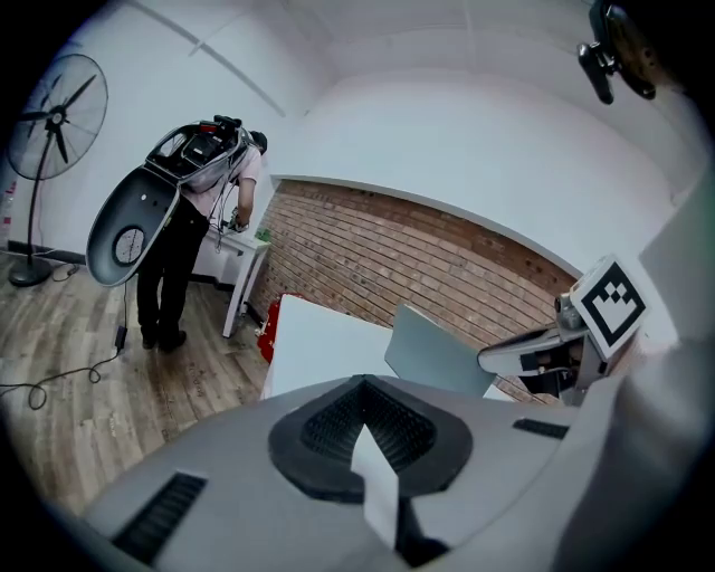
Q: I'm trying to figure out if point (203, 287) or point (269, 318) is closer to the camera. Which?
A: That would be point (269, 318).
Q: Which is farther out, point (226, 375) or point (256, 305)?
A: It's point (256, 305).
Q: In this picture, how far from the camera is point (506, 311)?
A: Somewhere near 70.0 cm.
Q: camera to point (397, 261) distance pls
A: Estimated at 98.5 cm.
